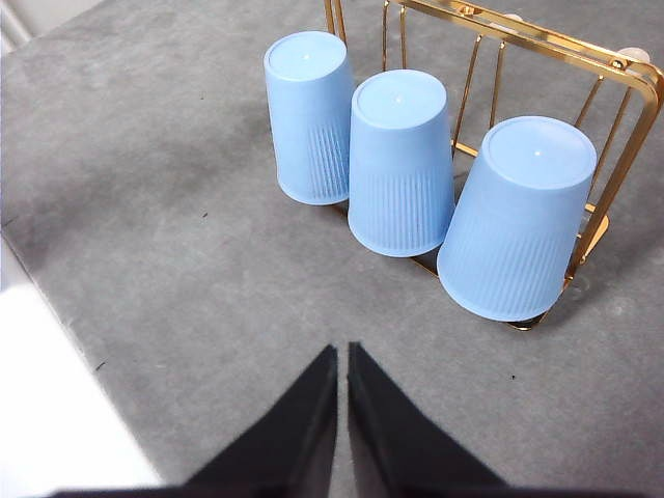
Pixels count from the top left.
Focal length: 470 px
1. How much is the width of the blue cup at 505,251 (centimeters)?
Roughly 7cm.
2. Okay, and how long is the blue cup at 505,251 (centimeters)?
Roughly 13cm.
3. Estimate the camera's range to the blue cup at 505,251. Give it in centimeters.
Roughly 26cm.
